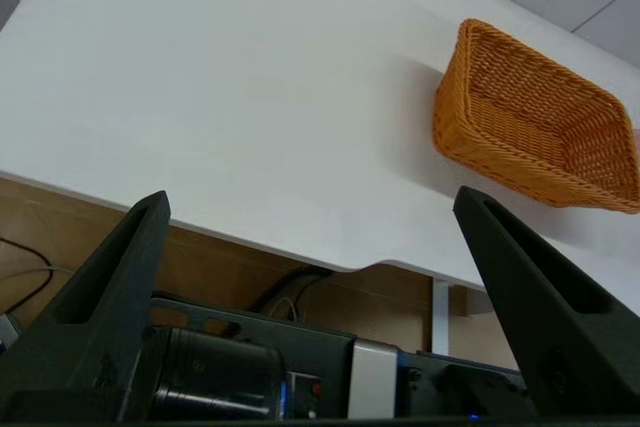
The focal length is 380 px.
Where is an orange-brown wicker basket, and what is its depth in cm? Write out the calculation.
Location: (536, 118)
Endpoints: (515, 190), (573, 72)
Size in pixels = √((573 − 515)² + (190 − 72)²) = 131 px
Physical size ≈ 17.8 cm
Depth = focal length × physical size ÷ size in pixels = 380 × 17.8 ÷ 131 = 51.6 cm
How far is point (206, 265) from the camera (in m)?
1.115
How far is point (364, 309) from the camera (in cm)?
118.2
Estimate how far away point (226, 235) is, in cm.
37.3
